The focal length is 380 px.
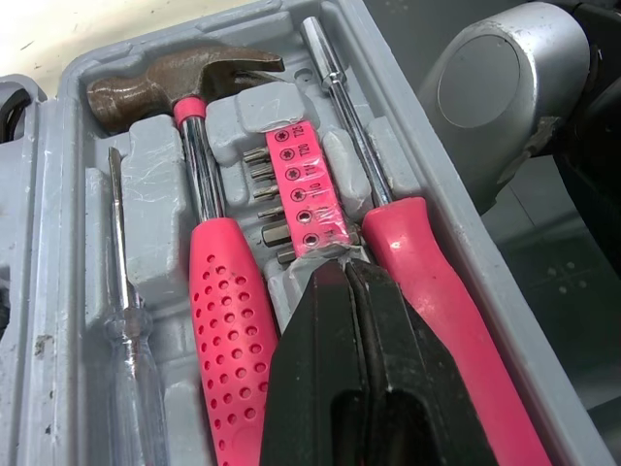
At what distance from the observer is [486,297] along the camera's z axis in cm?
9.9

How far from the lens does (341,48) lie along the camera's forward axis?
0.476 feet

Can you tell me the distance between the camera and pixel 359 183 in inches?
4.63

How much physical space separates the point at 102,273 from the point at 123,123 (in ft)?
0.203

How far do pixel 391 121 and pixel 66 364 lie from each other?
0.384ft

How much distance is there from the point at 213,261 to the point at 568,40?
0.221 meters

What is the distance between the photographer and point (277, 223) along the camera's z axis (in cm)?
11.5

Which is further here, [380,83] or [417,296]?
[380,83]

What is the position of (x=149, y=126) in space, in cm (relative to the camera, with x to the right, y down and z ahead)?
(-5.6, -3.7, 13.2)

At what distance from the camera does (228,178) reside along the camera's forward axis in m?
0.125

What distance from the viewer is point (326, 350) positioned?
0.062m

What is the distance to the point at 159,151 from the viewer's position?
127mm

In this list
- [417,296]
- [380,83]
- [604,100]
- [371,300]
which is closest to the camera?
[371,300]

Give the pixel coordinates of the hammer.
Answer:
(209, 292)

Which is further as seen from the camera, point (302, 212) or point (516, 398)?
point (302, 212)

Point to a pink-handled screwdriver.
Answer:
(437, 292)

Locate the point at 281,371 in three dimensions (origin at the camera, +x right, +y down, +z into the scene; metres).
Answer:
(-0.005, 0.023, 0.062)

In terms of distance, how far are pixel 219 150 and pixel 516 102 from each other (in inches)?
6.89

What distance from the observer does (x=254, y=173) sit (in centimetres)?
12.3
